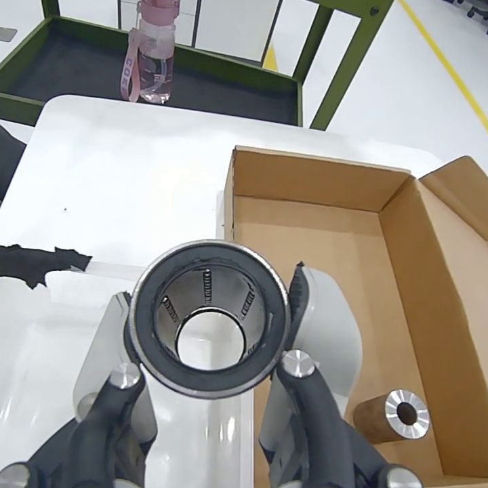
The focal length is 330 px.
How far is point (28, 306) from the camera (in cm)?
27.1
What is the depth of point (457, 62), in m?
2.244
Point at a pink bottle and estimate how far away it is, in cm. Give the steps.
Location: (152, 43)
Opposite edges: (128, 40), (174, 45)
Apparent size = sqrt((174 - 128)**2 + (45 - 40)**2) = 46 px
Actual size ~ 10.0 cm
Depth = focal length * actual size / apparent size = 330 * 10.0 / 46 = 71.7 cm
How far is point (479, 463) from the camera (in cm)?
25.1
